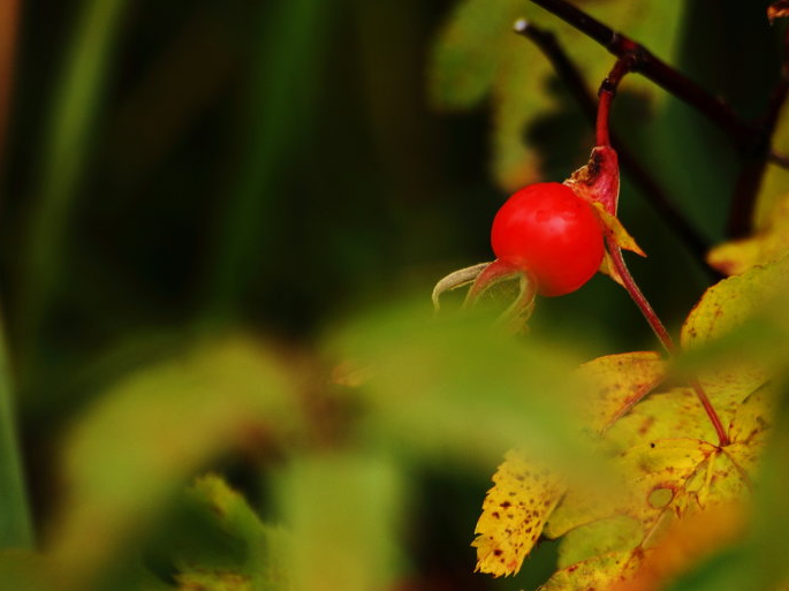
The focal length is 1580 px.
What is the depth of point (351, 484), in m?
0.119
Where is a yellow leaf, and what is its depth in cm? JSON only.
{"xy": [514, 514], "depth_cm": 16.4}
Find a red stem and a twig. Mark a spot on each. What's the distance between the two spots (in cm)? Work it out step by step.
Red stem: pixel (664, 339), depth ≈ 16.1 cm
Twig: pixel (623, 152), depth ≈ 19.6 cm
Offset across the image ≈ 2.1 cm
Depth offset = 19.6 - 16.1 = 3.5 cm
Total distance = √(offset across the image² + depth offset²) = √(2.1² + 3.5²) = 4.1 cm
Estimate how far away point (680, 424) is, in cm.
16.4
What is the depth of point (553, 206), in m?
0.162
